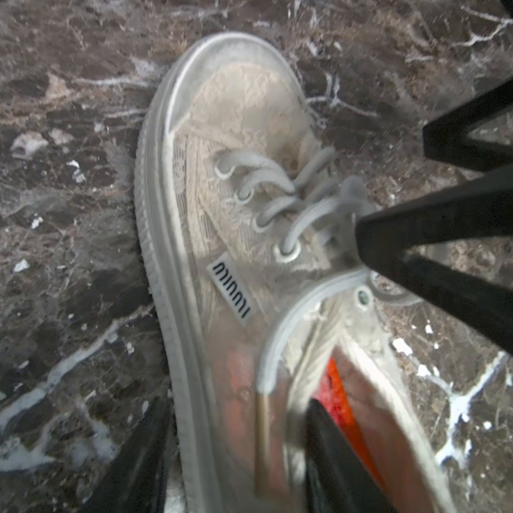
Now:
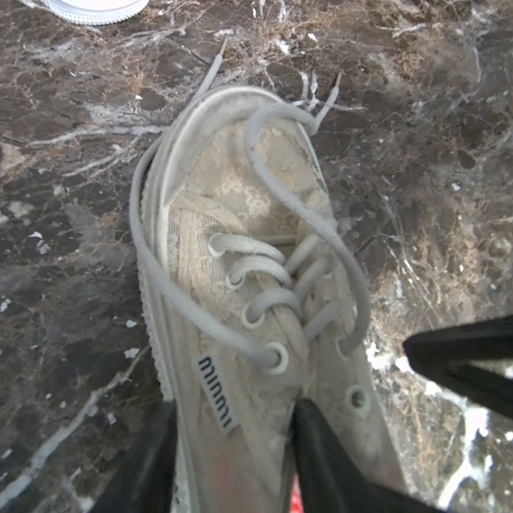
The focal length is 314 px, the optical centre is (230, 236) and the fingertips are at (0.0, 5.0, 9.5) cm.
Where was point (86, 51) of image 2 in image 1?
[136, 10]
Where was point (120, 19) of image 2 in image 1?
out of view
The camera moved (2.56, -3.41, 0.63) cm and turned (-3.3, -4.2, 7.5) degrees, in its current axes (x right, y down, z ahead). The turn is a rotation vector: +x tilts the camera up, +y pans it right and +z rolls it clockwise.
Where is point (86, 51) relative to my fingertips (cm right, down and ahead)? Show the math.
In image 1: (136, 10)
Lens distortion: small, but non-square pixels can throw off triangulation
Estimated depth ≈ 19.9 cm
Right of the camera ≈ -9.1 cm
Down from the camera ≈ -11.0 cm
Offset = (right, down, depth) - fingertips = (-9.1, -11.0, 19.9) - (0.0, 5.0, 9.5) = (-9.1, -16.0, 10.4) cm
Is that point where the fingertips would close? no
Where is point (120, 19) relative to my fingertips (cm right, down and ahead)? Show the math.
In image 1: out of view, so can't triangulate
Estimated depth ≈ 20.4 cm
Right of the camera ≈ -7.1 cm
Down from the camera ≈ -13.2 cm
Offset = (right, down, depth) - fingertips = (-7.1, -13.2, 20.4) - (0.0, 5.0, 9.5) = (-7.1, -18.2, 10.9) cm
Is that point where the fingertips would close? no
